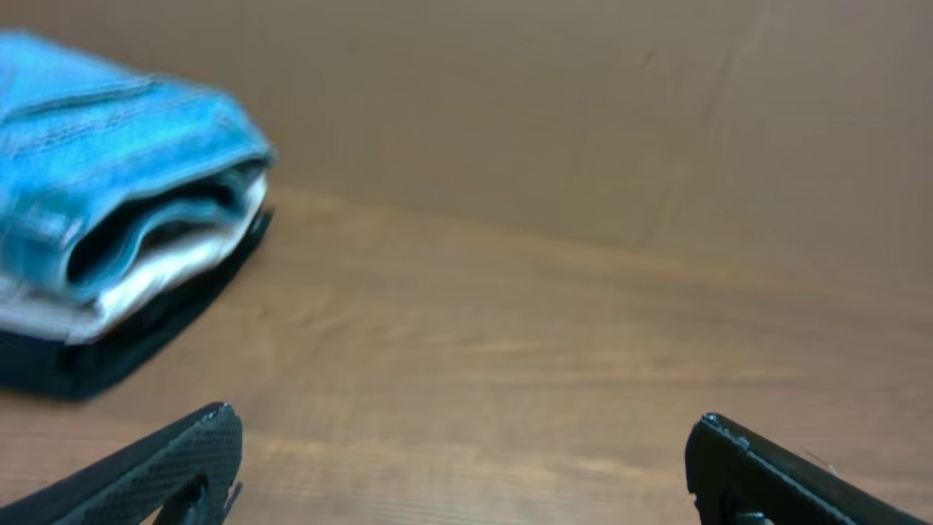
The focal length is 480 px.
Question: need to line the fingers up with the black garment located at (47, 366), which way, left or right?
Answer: Hmm, left.

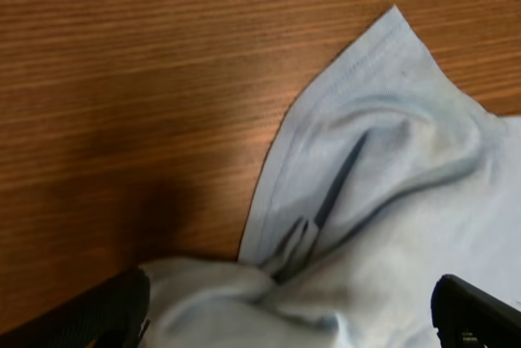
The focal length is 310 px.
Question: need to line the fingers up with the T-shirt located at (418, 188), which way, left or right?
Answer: Hmm, right.

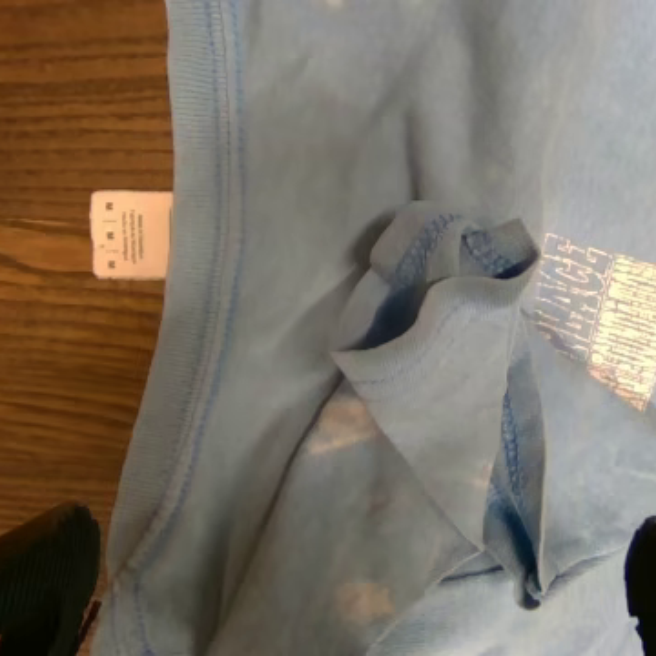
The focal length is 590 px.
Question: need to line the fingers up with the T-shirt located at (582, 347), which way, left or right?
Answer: Hmm, right.

